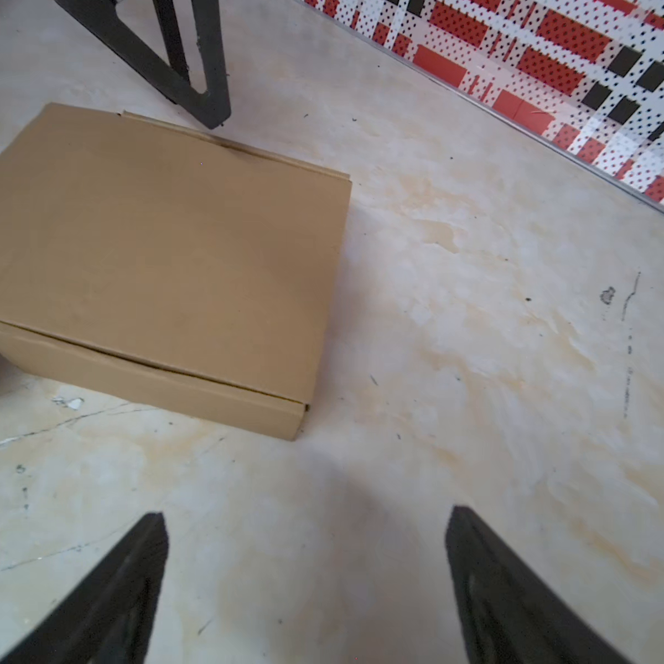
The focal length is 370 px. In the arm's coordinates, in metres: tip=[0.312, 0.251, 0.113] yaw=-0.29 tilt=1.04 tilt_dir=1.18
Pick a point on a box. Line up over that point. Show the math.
Box: at (135, 254)
Going straight down, the gripper lands at: (262, 556)
Offset right in the picture ≈ -0.076 m
Offset up in the picture ≈ 0.121 m
Picture right, in the arm's axes = (cos(yaw), sin(yaw)) = (cos(-0.29), sin(-0.29)) = (0.958, -0.286)
Picture up, in the arm's axes = (-sin(yaw), cos(yaw)) = (0.286, 0.958)
Move = offset right × picture right + offset up × picture up = -0.076 × (0.958, -0.286) + 0.121 × (0.286, 0.958) = (-0.038, 0.138) m
Target = tip + move = (0.312, 0.251) + (-0.038, 0.138) = (0.274, 0.389) m
Length of the move = √((-0.038)² + 0.138²) = 0.143 m
Already lined up (within 0.02 m)? 0.143 ≥ 0.02, so no
